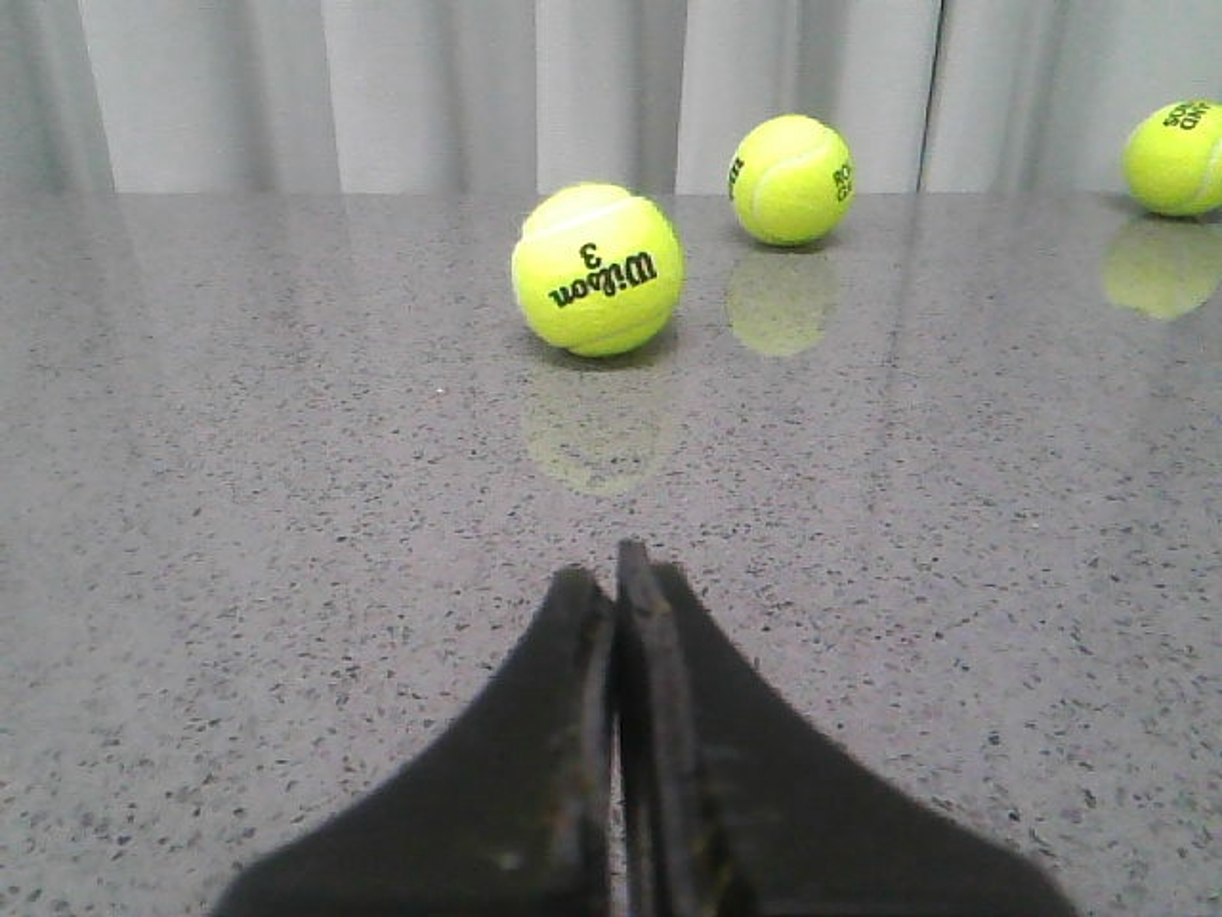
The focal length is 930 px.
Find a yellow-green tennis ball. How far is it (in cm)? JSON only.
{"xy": [596, 266], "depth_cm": 36.5}
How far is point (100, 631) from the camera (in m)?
0.244
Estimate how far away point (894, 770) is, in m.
0.196
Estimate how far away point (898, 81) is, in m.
0.617
